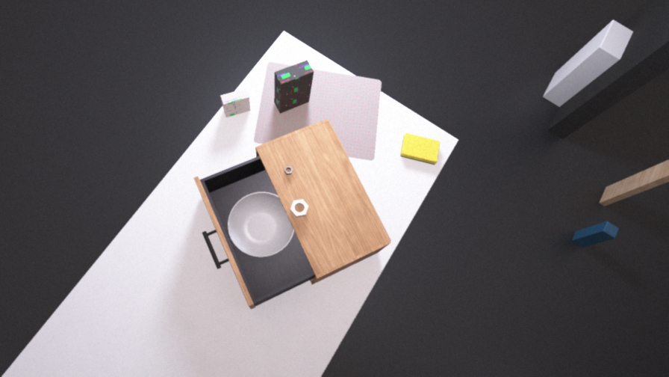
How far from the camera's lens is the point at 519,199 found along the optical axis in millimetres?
2360

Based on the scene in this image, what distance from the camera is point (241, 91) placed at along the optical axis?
130.6cm

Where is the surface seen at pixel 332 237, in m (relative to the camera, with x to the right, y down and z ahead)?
(-0.005, 0.120, 1.147)

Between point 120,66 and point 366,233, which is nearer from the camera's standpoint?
point 366,233

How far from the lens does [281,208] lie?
127.9 cm

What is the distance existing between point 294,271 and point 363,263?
194 millimetres

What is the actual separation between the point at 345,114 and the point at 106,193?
1.290 meters

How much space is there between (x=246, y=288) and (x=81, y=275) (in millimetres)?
1241

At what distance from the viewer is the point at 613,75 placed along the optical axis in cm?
206.6

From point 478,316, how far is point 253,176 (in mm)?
1381

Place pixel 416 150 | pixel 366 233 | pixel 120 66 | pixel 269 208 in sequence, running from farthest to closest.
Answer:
pixel 120 66, pixel 416 150, pixel 269 208, pixel 366 233

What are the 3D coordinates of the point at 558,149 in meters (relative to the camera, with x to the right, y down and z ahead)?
(1.188, -0.208, 2.476)

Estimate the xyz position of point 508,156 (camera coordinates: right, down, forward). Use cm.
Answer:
(90.3, -16.5, 242.4)

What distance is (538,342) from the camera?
2158 mm

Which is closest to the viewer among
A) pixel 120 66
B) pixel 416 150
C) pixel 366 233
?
pixel 366 233

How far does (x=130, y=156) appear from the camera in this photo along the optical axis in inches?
85.38

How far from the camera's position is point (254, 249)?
1.238m

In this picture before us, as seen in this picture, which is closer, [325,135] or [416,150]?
[325,135]

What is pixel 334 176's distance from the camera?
3.919 ft

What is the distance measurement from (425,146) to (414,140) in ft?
0.128

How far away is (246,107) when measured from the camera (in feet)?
4.444

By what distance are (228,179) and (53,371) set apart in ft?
2.038
